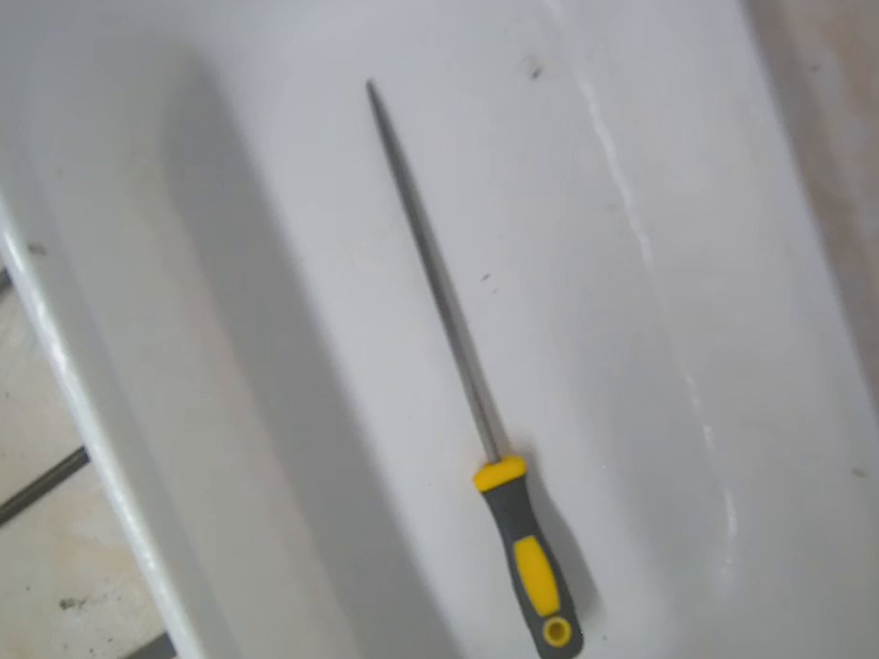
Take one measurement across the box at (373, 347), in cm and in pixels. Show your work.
Physical size ≈ 16.4 cm
Endpoints: (86, 445), (807, 201)
Size in pixels = √((807 − 86)² + (445 − 201)²) = 761 px
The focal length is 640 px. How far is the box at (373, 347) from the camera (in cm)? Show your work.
Distance = focal length × physical size ÷ size in pixels = 640 × 16.4 ÷ 761 = 13.8 cm
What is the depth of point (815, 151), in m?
0.205
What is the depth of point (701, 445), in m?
0.201
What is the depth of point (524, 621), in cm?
20.2
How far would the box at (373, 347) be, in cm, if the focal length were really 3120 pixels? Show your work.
Distance = focal length × physical size ÷ size in pixels = 3120 × 16.4 ÷ 761 = 67.2 cm
